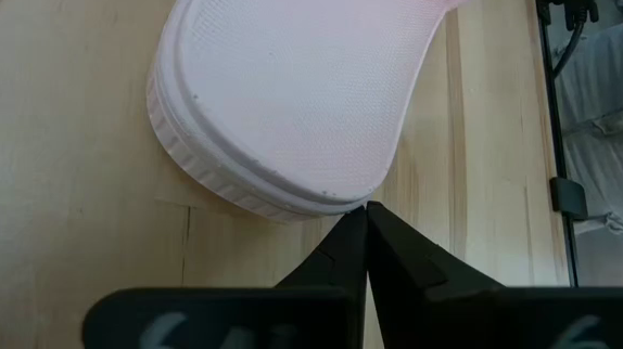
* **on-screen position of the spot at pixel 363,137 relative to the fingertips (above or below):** above
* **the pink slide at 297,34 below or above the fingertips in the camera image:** above
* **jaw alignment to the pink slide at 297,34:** left: 2.0 centimetres; up: 5.4 centimetres
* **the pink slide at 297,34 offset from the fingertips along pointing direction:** 1.6 centimetres
